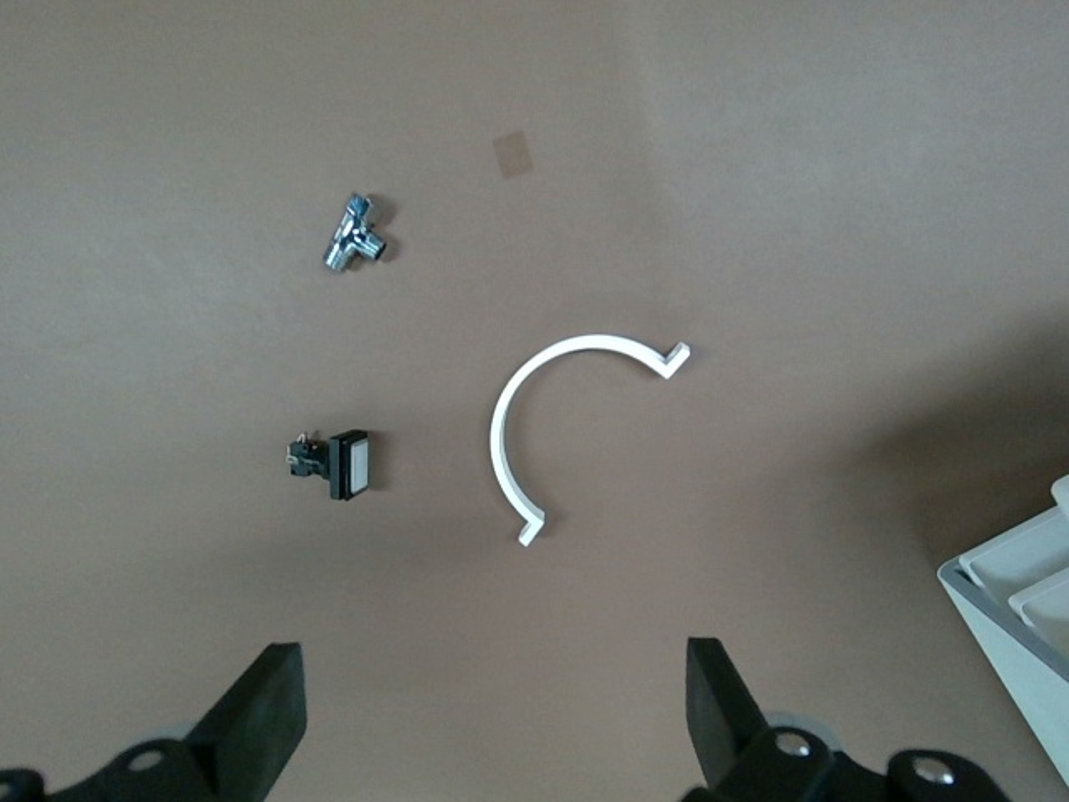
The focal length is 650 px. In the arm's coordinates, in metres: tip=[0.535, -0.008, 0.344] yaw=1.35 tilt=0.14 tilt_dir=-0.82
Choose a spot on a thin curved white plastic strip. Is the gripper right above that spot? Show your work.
Thin curved white plastic strip: at (662, 366)
Spot straight below the gripper: (562, 396)
Gap right in the image ~ 0.075 m
Gap up in the image ~ 0.025 m
Image right, in the arm's axes = (cos(yaw), sin(yaw)) = (cos(1.35), sin(1.35)) = (0.219, 0.976)
Image up, in the arm's axes = (-sin(yaw), cos(yaw)) = (-0.976, 0.219)
Move = gap right * image right + gap up * image up = 0.075 * (0.219, 0.976) + 0.025 * (-0.976, 0.219) = (-0.008, 0.079) m
Goal = tip + move = (0.535, -0.008) + (-0.008, 0.079) = (0.527, 0.071) m
Distance to move = sqrt((-0.008)**2 + 0.079**2) = 0.079 m
Lined up (within 0.02 m)? 0.079 >= 0.02, so no
